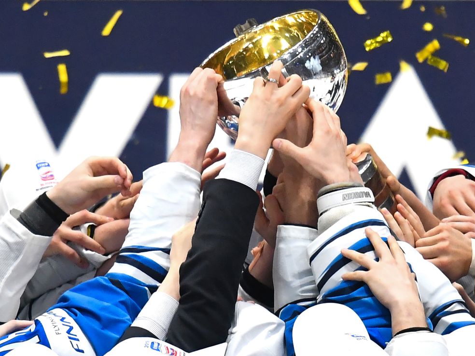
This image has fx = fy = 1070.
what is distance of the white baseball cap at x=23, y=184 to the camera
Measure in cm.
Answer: around 230.2 cm
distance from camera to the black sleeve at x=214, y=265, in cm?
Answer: around 173.2 cm
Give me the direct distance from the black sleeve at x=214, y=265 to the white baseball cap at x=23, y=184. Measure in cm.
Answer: around 73.4 cm
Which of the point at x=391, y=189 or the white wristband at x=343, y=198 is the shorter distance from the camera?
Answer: the white wristband at x=343, y=198
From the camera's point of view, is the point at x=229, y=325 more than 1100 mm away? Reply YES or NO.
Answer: YES
